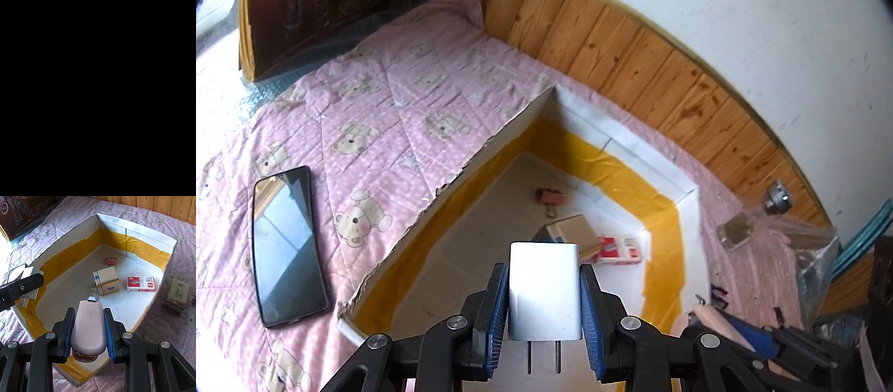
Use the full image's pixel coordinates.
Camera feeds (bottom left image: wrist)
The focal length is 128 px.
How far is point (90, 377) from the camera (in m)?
0.116
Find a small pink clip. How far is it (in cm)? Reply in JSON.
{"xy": [111, 260], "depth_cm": 34.6}
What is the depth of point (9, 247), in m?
0.555
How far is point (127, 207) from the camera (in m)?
0.545
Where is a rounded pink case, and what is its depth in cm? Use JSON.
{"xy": [88, 324], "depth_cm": 9.9}
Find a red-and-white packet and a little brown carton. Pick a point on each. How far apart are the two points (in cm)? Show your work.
Red-and-white packet: at (140, 284), depth ≈ 28.3 cm
Little brown carton: at (106, 280), depth ≈ 27.2 cm
Offset in the image plane ≈ 8.5 cm
Depth offset = 28.3 − 27.2 = 1.1 cm
Straight-line distance = √(offset in the image plane² + depth offset²) = √(8.5² + 1.1²) = 8.6 cm
